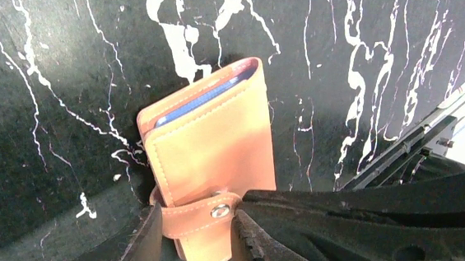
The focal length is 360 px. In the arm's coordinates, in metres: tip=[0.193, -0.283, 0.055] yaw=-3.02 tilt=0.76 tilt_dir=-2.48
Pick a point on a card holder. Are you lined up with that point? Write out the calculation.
Card holder: at (209, 151)
Going straight down, the gripper lands at: (166, 191)
Error right in the picture ~ 0.024 m
Error up in the picture ~ 0.014 m
Picture right, in the arm's axes = (cos(yaw), sin(yaw)) = (cos(-3.02), sin(-3.02)) = (-0.993, -0.121)
Picture up, in the arm's axes = (-sin(yaw), cos(yaw)) = (0.121, -0.993)
Move = error right * picture right + error up * picture up = 0.024 * (-0.993, -0.121) + 0.014 * (0.121, -0.993) = (-0.022, -0.017) m
New position = tip + move = (0.193, -0.283) + (-0.022, -0.017) = (0.171, -0.300) m
Distance to move = sqrt((-0.022)**2 + (-0.017)**2) = 0.028 m
Lined up (within 0.02 m)? 0.028 >= 0.02, so no
